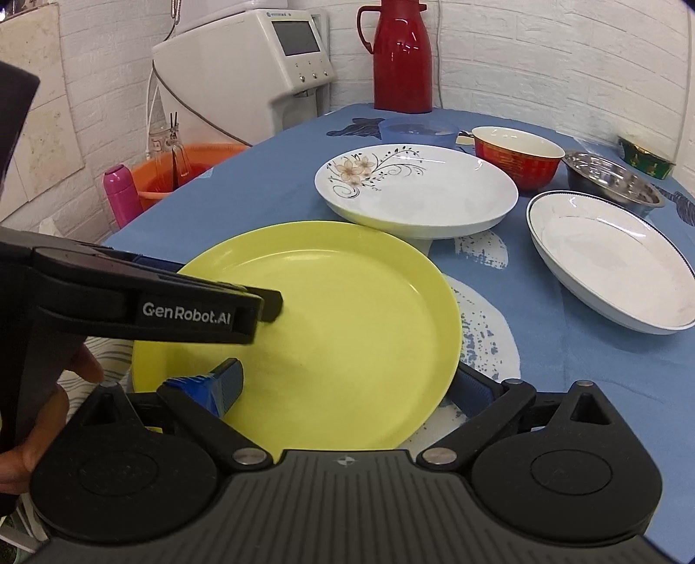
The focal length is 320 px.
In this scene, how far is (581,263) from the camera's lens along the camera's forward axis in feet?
0.677

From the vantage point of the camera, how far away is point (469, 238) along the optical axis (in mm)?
245

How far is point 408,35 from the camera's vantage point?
0.537 m

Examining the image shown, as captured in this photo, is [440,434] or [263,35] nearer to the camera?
[440,434]

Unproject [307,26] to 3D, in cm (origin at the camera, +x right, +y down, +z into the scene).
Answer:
(-10.0, -63.8, 61.5)

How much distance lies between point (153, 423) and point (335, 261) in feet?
0.468

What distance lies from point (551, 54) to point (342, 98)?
0.559m

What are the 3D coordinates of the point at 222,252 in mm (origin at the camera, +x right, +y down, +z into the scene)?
(-79, -19, 193)

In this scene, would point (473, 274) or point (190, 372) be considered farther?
point (473, 274)

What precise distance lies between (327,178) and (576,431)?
0.277m

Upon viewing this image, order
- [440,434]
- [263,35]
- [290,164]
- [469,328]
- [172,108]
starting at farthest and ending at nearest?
[172,108] → [263,35] → [290,164] → [469,328] → [440,434]

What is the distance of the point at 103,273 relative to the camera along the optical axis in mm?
66

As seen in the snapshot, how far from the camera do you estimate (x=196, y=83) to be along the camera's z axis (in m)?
0.642

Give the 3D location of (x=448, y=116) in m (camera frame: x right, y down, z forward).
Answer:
(0.223, -0.368, 0.622)

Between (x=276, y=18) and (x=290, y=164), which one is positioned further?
(x=276, y=18)

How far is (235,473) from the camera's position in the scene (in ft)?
0.164

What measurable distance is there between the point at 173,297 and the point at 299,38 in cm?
77.3

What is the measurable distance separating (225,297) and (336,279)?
92mm

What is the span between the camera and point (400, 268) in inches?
7.12

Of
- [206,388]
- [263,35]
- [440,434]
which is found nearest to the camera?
[206,388]

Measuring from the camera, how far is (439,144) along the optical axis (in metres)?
0.334

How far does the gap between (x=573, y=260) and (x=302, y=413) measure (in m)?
0.223

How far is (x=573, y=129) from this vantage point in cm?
57.3
